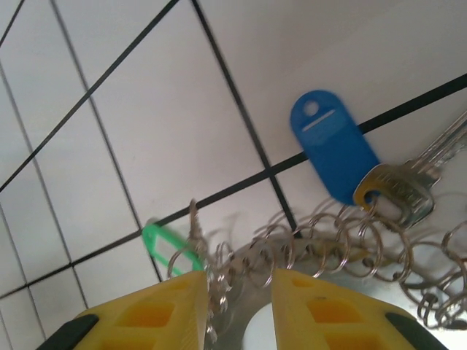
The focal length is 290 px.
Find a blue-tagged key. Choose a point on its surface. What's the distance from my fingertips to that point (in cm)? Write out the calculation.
Where the fingertips would meet: at (239, 284), depth ~ 9.3 cm
Blue-tagged key: at (331, 140), depth ~ 11.3 cm
Ahead = object depth - fingertip depth = 11.3 - 9.3 = 2.0 cm
Right of the fingertips ~ 3.6 cm
Down from the fingertips ~ -4.9 cm
Straight-line distance = sqrt(ahead**2 + right**2 + down**2) = sqrt(2.0**2 + 3.6**2 + (-4.9)**2) = 6.4 cm
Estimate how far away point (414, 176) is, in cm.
10.1
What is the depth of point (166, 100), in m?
0.158
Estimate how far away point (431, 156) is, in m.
0.099
